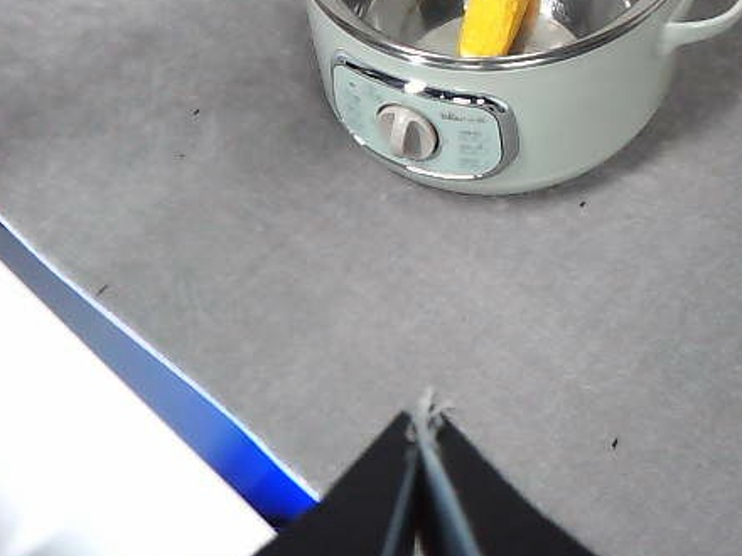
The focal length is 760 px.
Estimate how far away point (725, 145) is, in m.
0.520
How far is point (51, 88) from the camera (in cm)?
58.8
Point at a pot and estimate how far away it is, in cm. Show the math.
Pixel: (521, 120)
Edge pixels: (312, 37), (714, 37)
Size in pixels = 714 - 312 = 402 px
True size ≈ 22.6 cm
Depth = focal length × true size / size in pixels = 760 × 22.6 / 402 = 42.7 cm
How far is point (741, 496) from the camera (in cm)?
41.3
